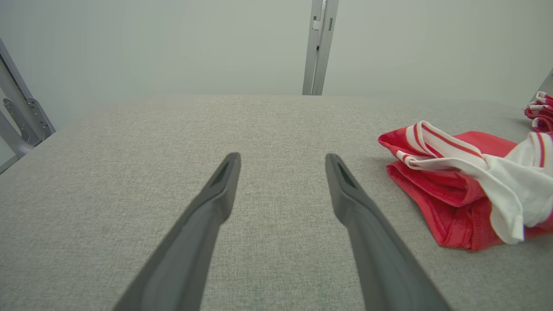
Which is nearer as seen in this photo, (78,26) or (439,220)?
(439,220)

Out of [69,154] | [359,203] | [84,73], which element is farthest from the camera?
[84,73]

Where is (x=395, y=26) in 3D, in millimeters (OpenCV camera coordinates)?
(389, -395, 669)

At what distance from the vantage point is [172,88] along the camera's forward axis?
0.74 meters

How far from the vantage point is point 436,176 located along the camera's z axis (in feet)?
0.68

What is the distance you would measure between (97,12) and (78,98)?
1.061 feet

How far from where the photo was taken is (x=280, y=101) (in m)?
0.43

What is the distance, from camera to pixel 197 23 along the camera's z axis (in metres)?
0.63

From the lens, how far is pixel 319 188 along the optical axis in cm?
23.5

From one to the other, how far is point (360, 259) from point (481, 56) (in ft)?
3.47

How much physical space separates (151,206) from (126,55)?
27.06 inches

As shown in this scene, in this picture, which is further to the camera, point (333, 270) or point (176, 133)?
point (176, 133)

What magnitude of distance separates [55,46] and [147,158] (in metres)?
0.74

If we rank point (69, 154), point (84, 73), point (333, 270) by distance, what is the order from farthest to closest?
point (84, 73), point (69, 154), point (333, 270)

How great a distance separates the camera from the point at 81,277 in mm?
159

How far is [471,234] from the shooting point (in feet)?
0.61

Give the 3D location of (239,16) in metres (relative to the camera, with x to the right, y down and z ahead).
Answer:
(-0.110, -0.400, 0.629)

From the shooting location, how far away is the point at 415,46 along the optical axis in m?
0.71

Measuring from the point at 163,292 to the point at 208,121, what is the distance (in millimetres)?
314

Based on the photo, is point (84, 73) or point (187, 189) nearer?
point (187, 189)

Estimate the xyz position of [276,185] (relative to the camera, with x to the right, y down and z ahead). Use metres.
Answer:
(0.001, 0.042, 0.237)

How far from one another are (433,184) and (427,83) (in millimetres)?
766

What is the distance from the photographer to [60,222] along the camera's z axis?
19.3cm
